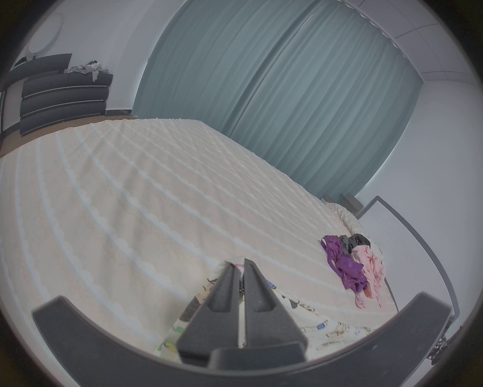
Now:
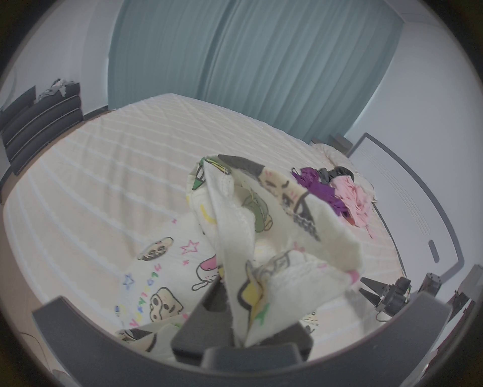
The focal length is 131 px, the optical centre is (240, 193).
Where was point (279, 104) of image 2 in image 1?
[300, 158]
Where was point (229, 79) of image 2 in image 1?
[258, 123]
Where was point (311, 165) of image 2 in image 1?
[332, 230]
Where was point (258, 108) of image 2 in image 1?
[279, 158]
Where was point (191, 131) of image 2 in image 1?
[223, 174]
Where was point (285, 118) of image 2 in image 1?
[303, 171]
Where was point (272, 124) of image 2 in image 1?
[291, 176]
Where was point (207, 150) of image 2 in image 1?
[242, 204]
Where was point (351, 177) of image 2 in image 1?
[369, 246]
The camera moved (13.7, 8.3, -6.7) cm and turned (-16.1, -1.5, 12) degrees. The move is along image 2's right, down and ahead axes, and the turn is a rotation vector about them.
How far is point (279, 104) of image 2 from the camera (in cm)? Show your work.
Match in image 1: (300, 158)
Lens distortion: too large to triangulate
Depth by eye ≈ 115.7 cm
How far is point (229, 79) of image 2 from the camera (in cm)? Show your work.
Match in image 1: (258, 123)
Lens distortion: too large to triangulate
Depth by eye ≈ 102.7 cm
